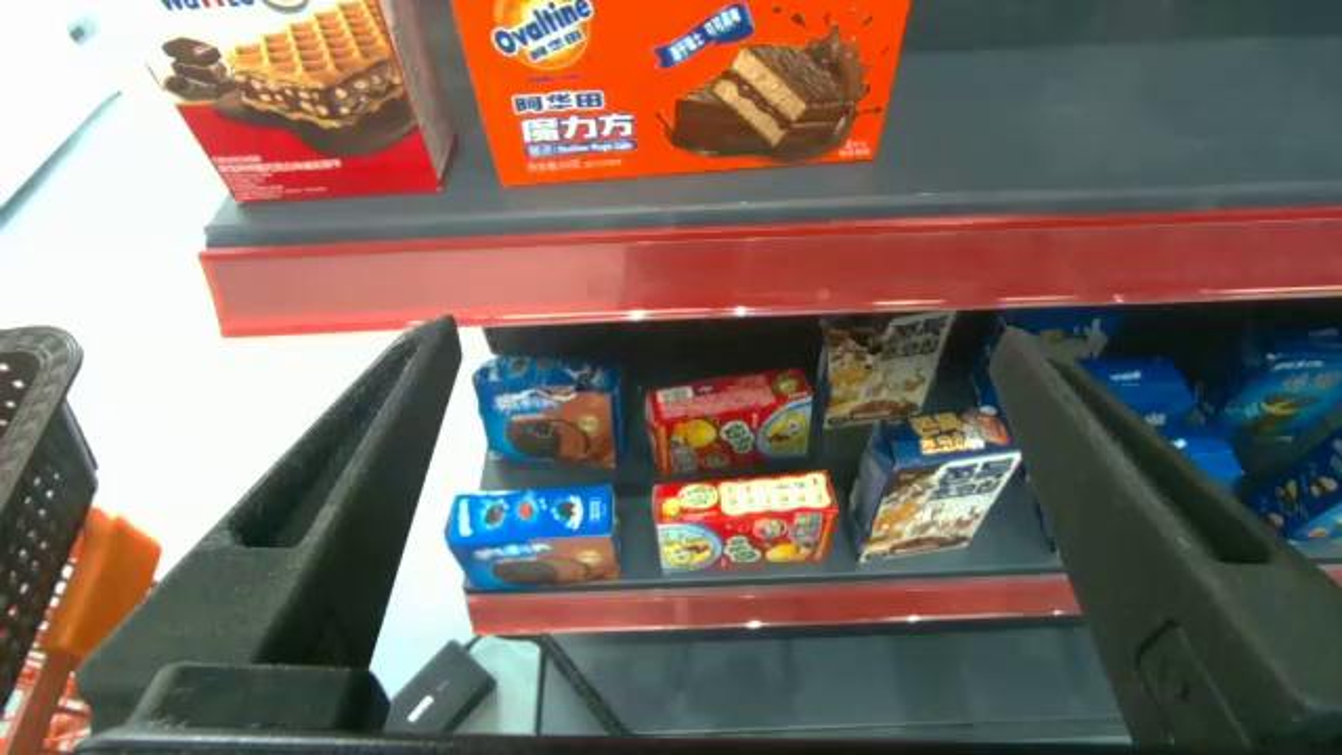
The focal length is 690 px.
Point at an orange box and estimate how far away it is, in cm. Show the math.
Pixel: (632, 87)
Edges: (477, 92), (890, 92)
Size in pixels = 890 - 477 = 413 px
True size ~ 15.8 cm
Distance from the camera = focal length * true size / size in pixels = 690 * 15.8 / 413 = 26.4 cm
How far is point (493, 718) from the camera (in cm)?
92.2
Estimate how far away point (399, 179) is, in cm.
28.0
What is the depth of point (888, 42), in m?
0.25
